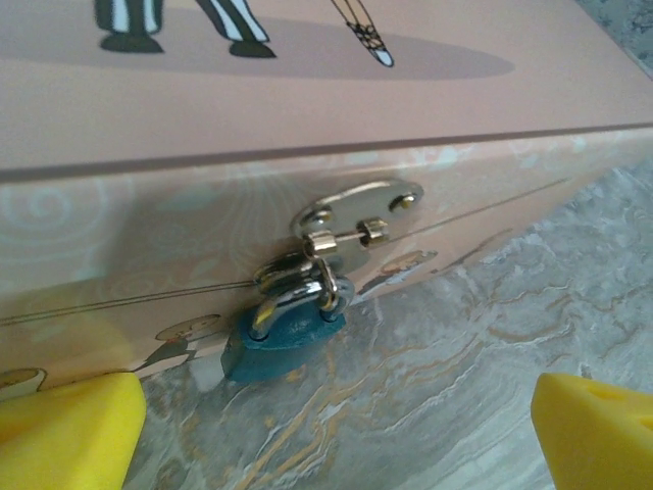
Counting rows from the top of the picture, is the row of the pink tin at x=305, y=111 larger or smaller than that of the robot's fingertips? smaller
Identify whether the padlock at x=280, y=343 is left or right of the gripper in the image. left
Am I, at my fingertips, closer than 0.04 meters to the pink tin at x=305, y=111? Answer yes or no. no
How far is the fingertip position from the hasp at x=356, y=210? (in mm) 49 millimeters
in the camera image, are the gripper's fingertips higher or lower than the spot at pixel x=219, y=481 higher
